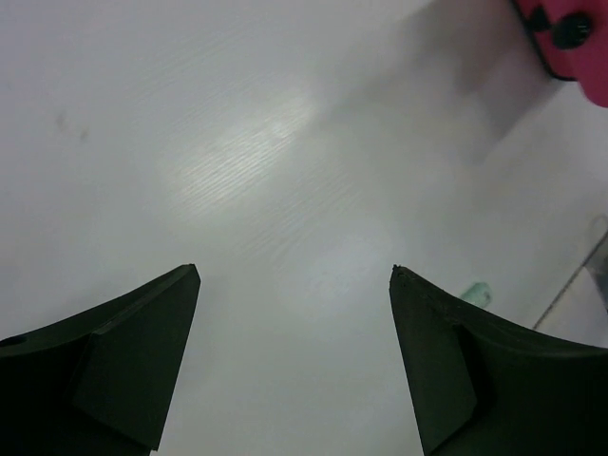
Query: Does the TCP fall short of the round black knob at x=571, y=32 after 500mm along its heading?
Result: no
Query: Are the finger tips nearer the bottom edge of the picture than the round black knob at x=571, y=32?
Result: yes
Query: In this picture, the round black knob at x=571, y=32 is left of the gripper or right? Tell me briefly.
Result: right
